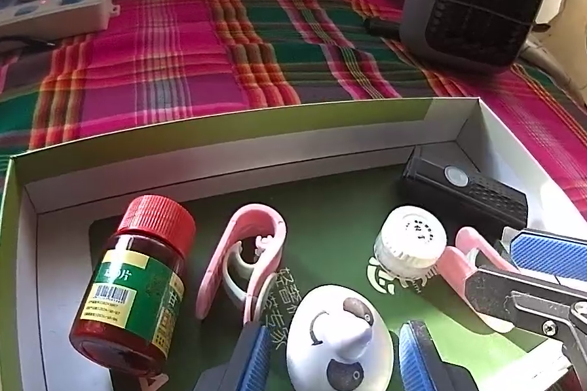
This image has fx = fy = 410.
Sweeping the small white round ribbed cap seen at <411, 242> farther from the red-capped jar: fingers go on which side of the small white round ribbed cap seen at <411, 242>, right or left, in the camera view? left
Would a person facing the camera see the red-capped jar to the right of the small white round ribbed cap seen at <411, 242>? yes
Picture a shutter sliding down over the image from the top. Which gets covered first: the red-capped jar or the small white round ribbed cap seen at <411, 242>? the small white round ribbed cap
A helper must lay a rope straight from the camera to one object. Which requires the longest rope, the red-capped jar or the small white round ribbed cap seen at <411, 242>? the small white round ribbed cap
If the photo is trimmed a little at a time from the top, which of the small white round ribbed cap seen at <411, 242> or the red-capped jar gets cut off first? the small white round ribbed cap
